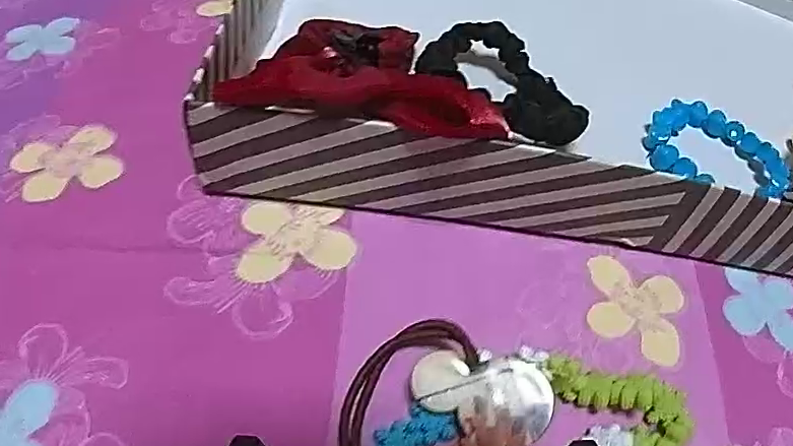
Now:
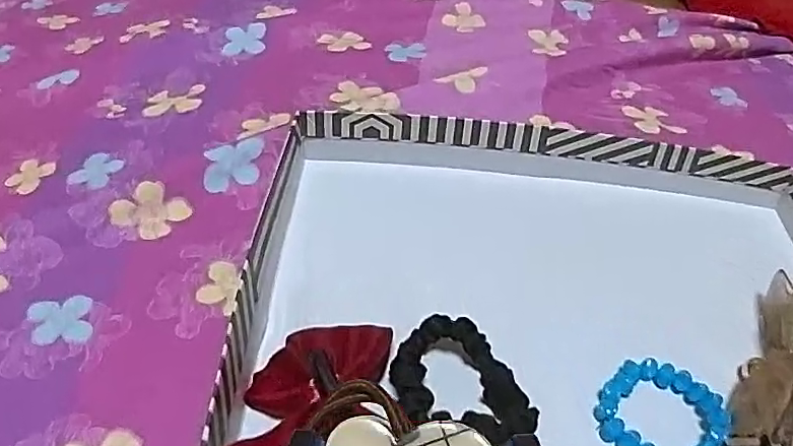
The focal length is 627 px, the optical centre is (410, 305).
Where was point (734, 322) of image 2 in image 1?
[779, 103]
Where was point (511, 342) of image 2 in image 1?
[548, 69]
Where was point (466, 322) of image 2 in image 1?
[502, 28]
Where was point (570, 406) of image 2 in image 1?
[616, 133]
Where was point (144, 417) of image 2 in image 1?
[122, 114]
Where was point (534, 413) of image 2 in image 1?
[581, 112]
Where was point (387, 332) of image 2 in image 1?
[412, 35]
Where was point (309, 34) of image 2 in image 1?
out of view
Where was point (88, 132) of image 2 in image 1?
out of view
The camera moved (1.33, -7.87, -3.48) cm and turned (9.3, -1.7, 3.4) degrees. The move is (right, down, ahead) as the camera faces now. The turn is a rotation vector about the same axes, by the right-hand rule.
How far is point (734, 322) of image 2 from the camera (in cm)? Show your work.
Same point in image 1: (779, 103)
Lens distortion: too large to triangulate
Depth ≈ 30.7 cm
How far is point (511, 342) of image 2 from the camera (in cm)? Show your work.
Same point in image 1: (548, 69)
Lens distortion: too large to triangulate
Depth ≈ 28.9 cm
